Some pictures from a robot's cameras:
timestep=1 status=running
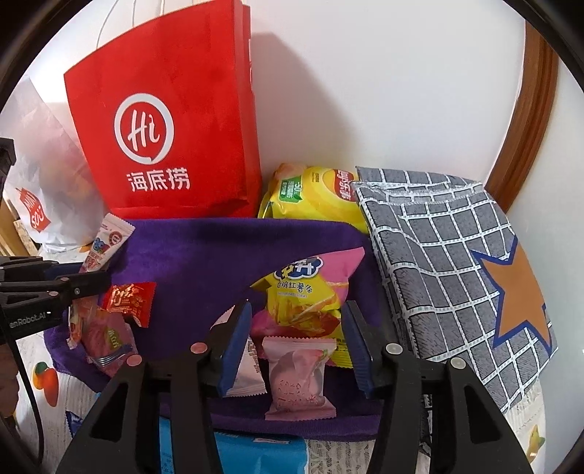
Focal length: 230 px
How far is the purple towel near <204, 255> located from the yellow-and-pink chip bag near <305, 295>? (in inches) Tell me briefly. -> Straight line: 5.9 in.
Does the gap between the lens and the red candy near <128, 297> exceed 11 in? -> Nope
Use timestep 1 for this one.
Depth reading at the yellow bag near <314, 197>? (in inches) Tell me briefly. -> 10.6 in from the camera.
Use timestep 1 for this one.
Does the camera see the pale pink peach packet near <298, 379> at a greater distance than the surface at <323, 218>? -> Nope
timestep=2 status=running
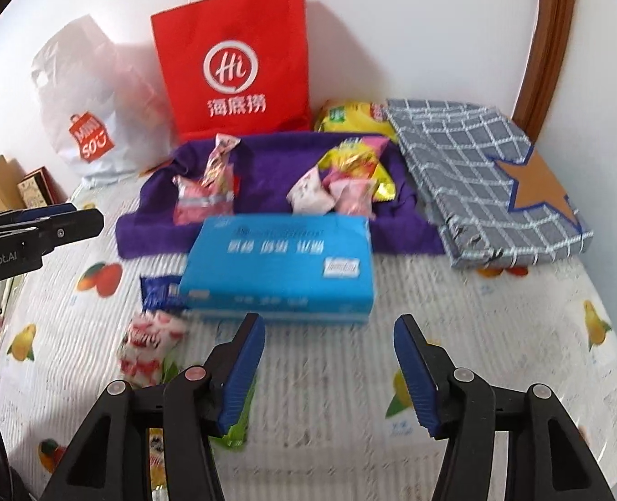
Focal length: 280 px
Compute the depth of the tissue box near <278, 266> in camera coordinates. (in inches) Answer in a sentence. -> The depth is 8.3 in.
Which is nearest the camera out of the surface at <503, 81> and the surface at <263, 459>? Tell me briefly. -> The surface at <263, 459>, I think.
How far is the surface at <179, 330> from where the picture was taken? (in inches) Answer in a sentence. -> That's 9.0 in.
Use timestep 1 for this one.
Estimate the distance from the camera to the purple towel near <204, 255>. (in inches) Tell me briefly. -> Close to 9.7 in.
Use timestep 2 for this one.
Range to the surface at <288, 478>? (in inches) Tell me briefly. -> Close to 6.0 in.
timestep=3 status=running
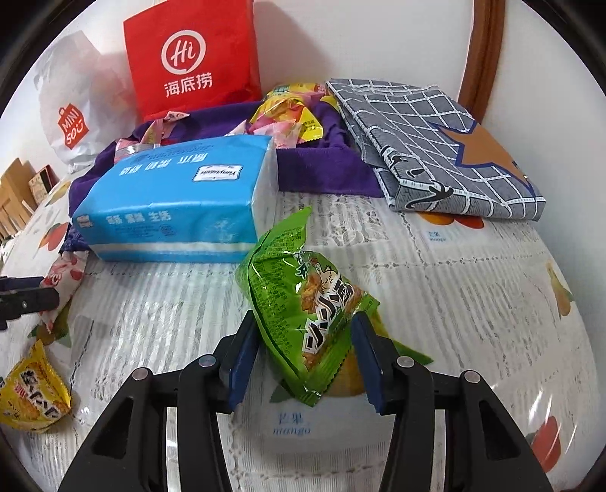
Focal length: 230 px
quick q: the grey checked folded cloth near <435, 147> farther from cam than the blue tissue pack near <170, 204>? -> Yep
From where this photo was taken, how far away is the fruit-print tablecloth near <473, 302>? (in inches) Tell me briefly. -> Looks like 5.2 in.
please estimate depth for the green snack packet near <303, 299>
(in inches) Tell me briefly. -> 3.8 in from the camera.
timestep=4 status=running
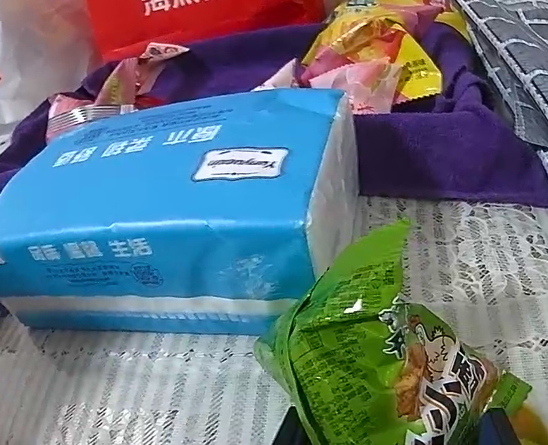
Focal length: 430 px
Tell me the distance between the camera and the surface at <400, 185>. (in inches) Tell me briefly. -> Roughly 7.5 in.
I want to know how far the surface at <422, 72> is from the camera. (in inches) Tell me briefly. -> Looks like 8.7 in.
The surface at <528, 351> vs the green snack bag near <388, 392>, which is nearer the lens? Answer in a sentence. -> It's the green snack bag near <388, 392>.
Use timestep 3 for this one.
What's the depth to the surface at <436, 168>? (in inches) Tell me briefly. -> Somewhere near 7.2 in.
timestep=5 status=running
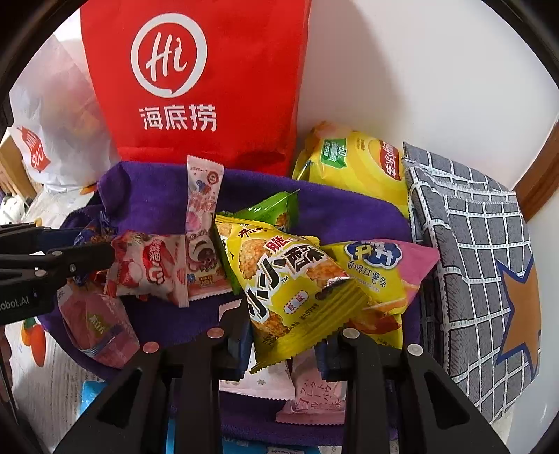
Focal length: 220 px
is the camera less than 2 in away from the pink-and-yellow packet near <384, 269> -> Nope
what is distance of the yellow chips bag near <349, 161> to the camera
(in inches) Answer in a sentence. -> The camera is 8.2 in from the yellow chips bag near <349, 161>.
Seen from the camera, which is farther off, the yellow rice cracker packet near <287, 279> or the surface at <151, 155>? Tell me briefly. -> The surface at <151, 155>, I'd say.
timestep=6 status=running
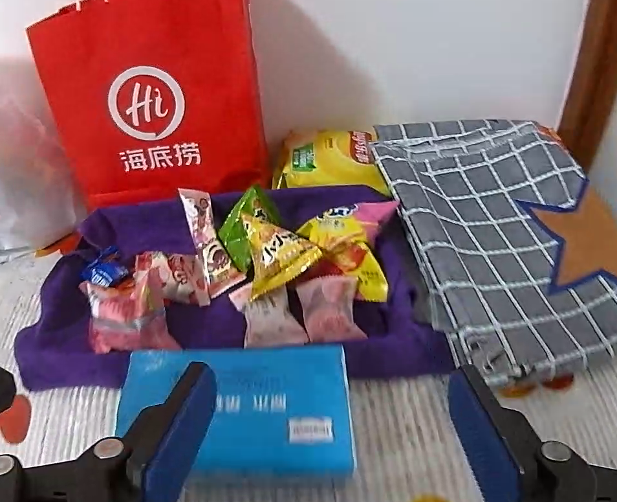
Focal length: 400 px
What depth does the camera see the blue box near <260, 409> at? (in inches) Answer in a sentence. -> I'd say 8.9 in.
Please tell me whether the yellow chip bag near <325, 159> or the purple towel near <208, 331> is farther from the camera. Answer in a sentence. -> The yellow chip bag is more distant.
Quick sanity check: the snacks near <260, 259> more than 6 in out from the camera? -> Yep
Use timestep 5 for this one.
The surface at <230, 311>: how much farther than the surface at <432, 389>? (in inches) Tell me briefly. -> Just about 1.8 in.
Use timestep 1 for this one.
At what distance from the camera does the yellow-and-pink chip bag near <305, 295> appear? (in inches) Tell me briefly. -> Approximately 5.9 in.
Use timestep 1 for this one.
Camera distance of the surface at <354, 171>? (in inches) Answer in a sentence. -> That's 13.1 in.
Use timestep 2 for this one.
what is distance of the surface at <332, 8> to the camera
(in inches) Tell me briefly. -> 13.1 in.
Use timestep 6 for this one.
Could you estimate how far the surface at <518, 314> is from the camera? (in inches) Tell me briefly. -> 11.7 in.
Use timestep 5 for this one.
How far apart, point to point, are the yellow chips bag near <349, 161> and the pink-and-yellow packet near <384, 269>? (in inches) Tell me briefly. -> About 5.4 in.
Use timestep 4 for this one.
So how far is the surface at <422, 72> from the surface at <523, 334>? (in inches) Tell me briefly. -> roughly 6.2 in
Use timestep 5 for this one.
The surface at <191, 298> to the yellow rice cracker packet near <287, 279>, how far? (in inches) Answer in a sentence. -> I'd say 4.4 in.
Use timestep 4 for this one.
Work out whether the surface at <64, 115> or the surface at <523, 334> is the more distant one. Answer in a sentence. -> My answer is the surface at <64, 115>.
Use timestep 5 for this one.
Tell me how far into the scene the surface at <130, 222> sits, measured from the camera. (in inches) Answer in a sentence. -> The camera is 7.5 in from the surface at <130, 222>.
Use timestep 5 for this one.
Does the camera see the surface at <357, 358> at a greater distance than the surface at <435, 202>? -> Nope
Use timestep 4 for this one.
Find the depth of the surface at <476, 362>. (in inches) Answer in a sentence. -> It's 4.0 in away.
